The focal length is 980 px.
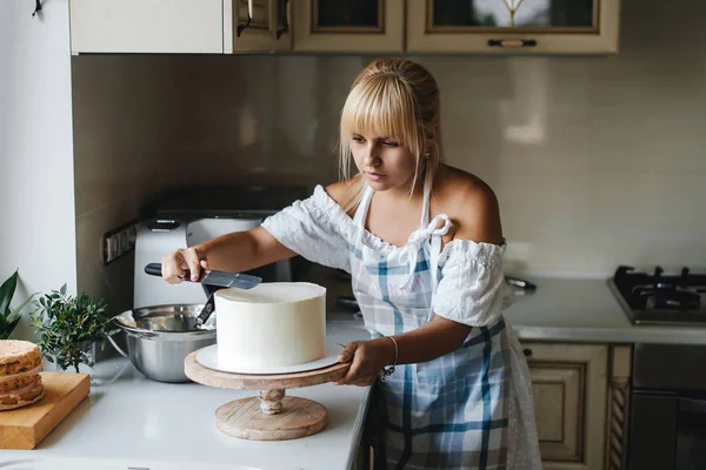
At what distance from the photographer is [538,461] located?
2.01 m

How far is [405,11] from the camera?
8.33 ft

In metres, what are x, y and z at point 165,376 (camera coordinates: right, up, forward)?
(-0.36, -0.27, 1.88)

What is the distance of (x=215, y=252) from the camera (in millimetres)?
1836

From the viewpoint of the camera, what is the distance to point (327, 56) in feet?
9.61

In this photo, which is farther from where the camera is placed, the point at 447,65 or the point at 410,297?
the point at 447,65

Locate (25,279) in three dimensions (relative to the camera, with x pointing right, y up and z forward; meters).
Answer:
(-0.69, -0.09, 2.06)

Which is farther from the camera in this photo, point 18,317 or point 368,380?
point 18,317

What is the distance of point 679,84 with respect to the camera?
2.84m

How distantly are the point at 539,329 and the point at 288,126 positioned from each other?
1.02m

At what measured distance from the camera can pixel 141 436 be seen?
63.6 inches

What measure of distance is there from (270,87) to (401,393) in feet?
4.46

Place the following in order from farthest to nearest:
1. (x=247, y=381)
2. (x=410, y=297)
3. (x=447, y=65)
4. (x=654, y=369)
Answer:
(x=447, y=65)
(x=654, y=369)
(x=410, y=297)
(x=247, y=381)

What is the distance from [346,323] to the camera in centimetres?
251

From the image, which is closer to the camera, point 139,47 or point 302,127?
point 139,47

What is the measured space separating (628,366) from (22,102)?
154 centimetres

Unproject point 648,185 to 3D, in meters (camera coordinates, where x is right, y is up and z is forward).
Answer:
(0.87, 0.15, 2.89)

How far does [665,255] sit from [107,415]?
5.99 ft

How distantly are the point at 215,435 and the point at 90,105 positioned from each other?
847 millimetres

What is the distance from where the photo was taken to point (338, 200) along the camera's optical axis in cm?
196

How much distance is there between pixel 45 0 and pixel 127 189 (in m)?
0.60

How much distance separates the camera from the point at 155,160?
274 cm

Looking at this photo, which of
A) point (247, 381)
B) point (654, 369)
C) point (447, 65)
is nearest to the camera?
point (247, 381)
